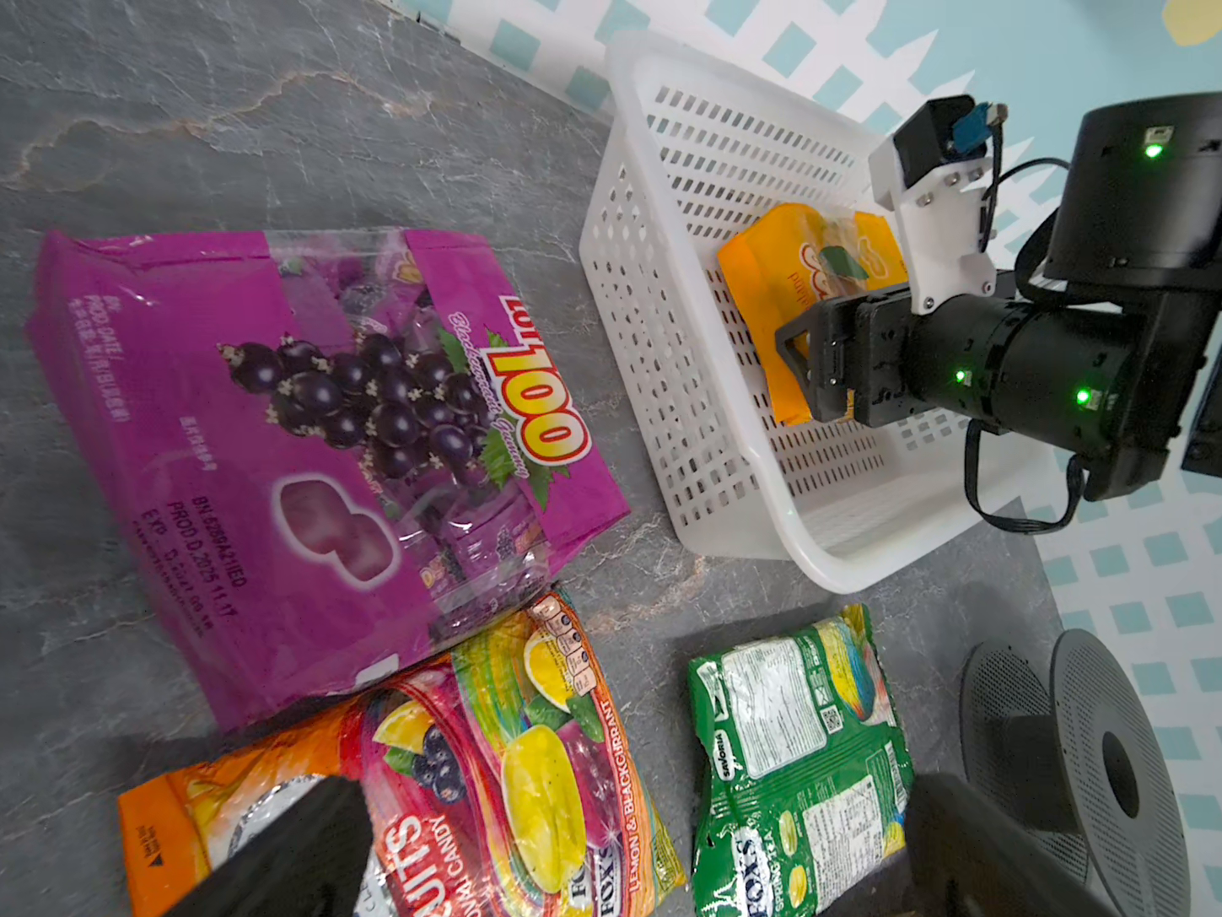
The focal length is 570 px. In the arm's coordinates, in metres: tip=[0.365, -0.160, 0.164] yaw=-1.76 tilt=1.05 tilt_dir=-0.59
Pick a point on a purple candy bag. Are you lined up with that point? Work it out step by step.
Purple candy bag: pixel (314, 398)
Spot straight below the gripper: (412, 800)
Gap right in the picture ≈ -0.059 m
Gap up in the picture ≈ 0.108 m
Picture right, in the arm's axes = (cos(yaw), sin(yaw)) = (cos(-1.76), sin(-1.76)) = (-0.188, -0.982)
Picture up, in the arm's axes = (-sin(yaw), cos(yaw)) = (0.982, -0.188)
Move = gap right · picture right + gap up · picture up = -0.059 · (-0.188, -0.982) + 0.108 · (0.982, -0.188) = (0.117, 0.038) m
Target = tip + move = (0.365, -0.160) + (0.117, 0.038) = (0.482, -0.122) m
Length of the move = √(0.117² + 0.038²) = 0.123 m
Lined up (within 0.02 m)? 0.123 ≥ 0.02, so no
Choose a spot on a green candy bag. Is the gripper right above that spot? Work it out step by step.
Green candy bag: pixel (798, 729)
Spot straight below the gripper: (412, 800)
Gap right in the picture ≈ 0.199 m
Gap up in the picture ≈ 0.030 m
Picture right, in the arm's axes = (cos(yaw), sin(yaw)) = (cos(-1.76), sin(-1.76)) = (-0.188, -0.982)
Picture up, in the arm's axes = (-sin(yaw), cos(yaw)) = (0.982, -0.188)
Move = gap right · picture right + gap up · picture up = 0.199 · (-0.188, -0.982) + 0.030 · (0.982, -0.188) = (-0.008, -0.201) m
Target = tip + move = (0.365, -0.160) + (-0.008, -0.201) = (0.357, -0.361) m
Length of the move = √((-0.008)² + (-0.201)²) = 0.201 m
Lined up (within 0.02 m)? 0.201 ≥ 0.02, so no
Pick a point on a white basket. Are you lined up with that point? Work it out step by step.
White basket: pixel (831, 490)
Spot straight below the gripper: (412, 800)
Gap right in the picture ≈ 0.277 m
Gap up in the picture ≈ 0.189 m
Picture right, in the arm's axes = (cos(yaw), sin(yaw)) = (cos(-1.76), sin(-1.76)) = (-0.188, -0.982)
Picture up, in the arm's axes = (-sin(yaw), cos(yaw)) = (0.982, -0.188)
Move = gap right · picture right + gap up · picture up = 0.277 · (-0.188, -0.982) + 0.189 · (0.982, -0.188) = (0.134, -0.308) m
Target = tip + move = (0.365, -0.160) + (0.134, -0.308) = (0.499, -0.468) m
Length of the move = √(0.134² + (-0.308)²) = 0.336 m
Lined up (within 0.02 m)? 0.336 ≥ 0.02, so no
